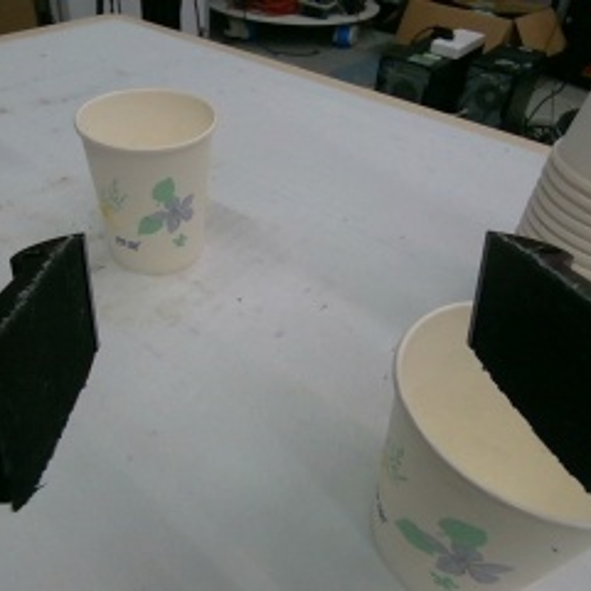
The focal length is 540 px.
### will need to grip the paper cup at (144, 129), how wide is it
Tell me briefly.
The real width of the paper cup at (144, 129) is roughly 6 cm.

### What distance separates the paper cup at (144, 129) from the camera? Tell me briefly.
From the lens, the paper cup at (144, 129) is about 30 cm away.

### What length does the paper cup at (144, 129) have? Tell me briefly.
Measured end to end, the paper cup at (144, 129) is approximately 10 cm.

